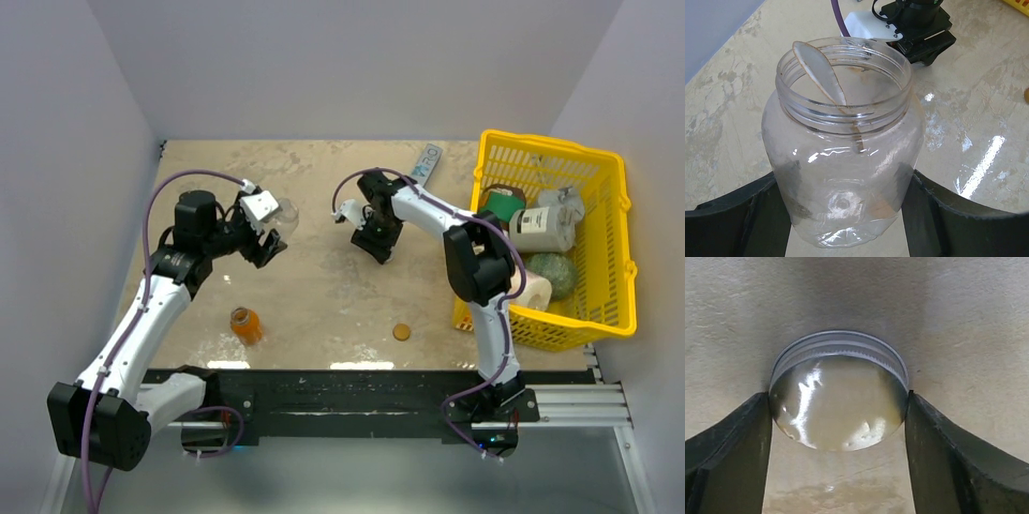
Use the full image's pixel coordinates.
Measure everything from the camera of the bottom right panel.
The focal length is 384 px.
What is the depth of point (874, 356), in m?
0.13
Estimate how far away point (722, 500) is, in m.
0.08
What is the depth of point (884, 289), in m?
0.12
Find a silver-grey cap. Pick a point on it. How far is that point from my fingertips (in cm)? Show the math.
Where the fingertips would meet: pixel (838, 399), depth ~ 14.9 cm
Silver-grey cap: pixel (838, 388), depth ~ 13.8 cm
Ahead = object depth - fingertip depth = 13.8 - 14.9 = -1.1 cm
Right of the fingertips ~ 0.0 cm
Down from the fingertips ~ -0.5 cm
Total distance = sqrt(ahead**2 + right**2 + down**2) = sqrt((-1.1)**2 + 0.0**2 + (-0.5)**2) = 1.2 cm
